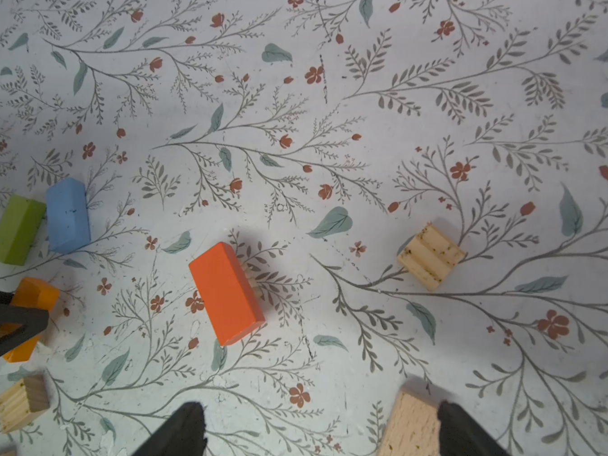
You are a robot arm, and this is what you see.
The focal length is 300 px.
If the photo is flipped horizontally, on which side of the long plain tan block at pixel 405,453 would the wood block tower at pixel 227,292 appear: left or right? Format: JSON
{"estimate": "right"}
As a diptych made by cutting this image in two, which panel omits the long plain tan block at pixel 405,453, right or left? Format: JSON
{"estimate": "left"}
